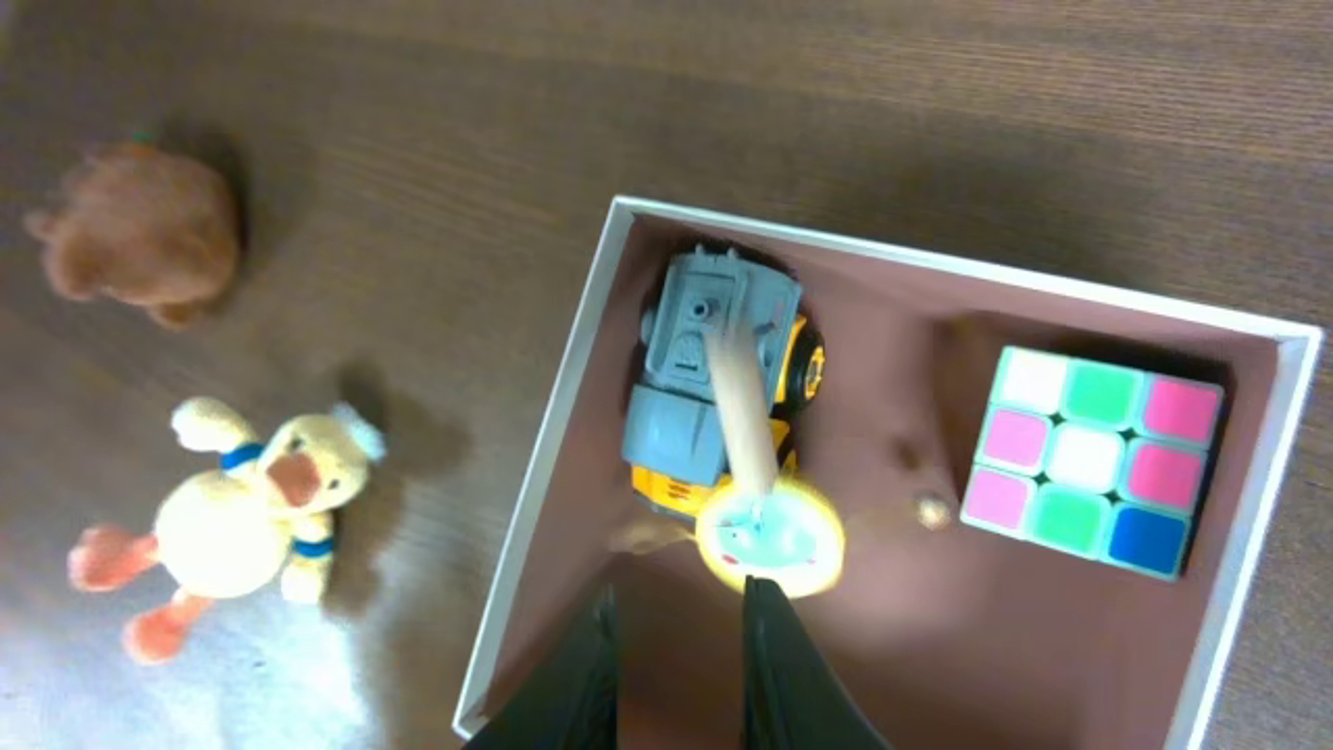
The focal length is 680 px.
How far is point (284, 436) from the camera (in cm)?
35.2
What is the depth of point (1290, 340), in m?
0.156
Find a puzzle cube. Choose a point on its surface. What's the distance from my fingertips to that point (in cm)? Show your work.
Where the fingertips would meet: at (659, 620), depth ~ 9.5 cm
Puzzle cube: at (1094, 446), depth ~ 19.5 cm
Ahead = object depth - fingertip depth = 19.5 - 9.5 = 10.0 cm
Right of the fingertips ~ 12.6 cm
Down from the fingertips ~ -1.3 cm
Distance = sqrt(ahead**2 + right**2 + down**2) = sqrt(10.0**2 + 12.6**2 + (-1.3)**2) = 16.1 cm
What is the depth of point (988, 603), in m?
0.250
